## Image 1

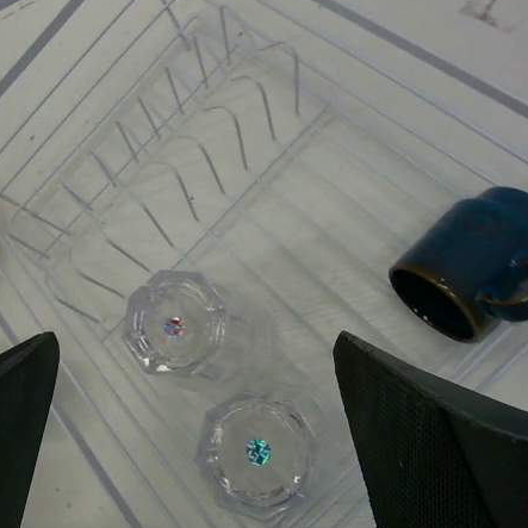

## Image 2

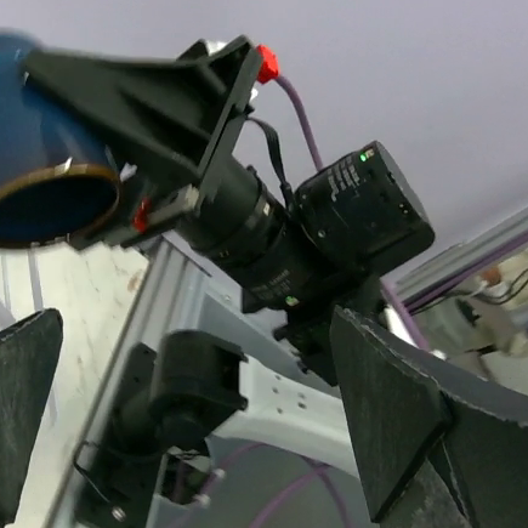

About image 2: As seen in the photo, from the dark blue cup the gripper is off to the right.
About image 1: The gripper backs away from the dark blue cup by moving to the left.
